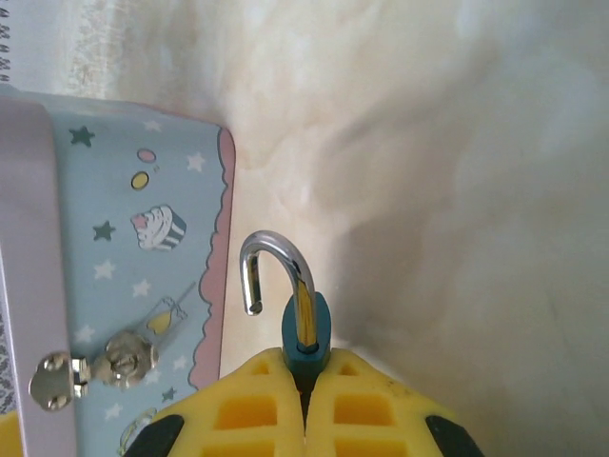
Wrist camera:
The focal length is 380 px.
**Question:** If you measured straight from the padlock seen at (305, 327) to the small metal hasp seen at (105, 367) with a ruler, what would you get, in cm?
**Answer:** 9

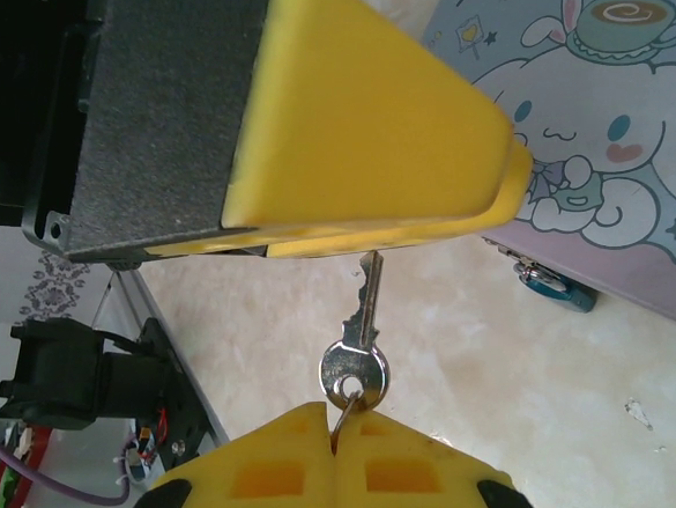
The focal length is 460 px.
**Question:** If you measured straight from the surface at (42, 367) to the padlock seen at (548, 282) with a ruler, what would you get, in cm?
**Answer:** 39

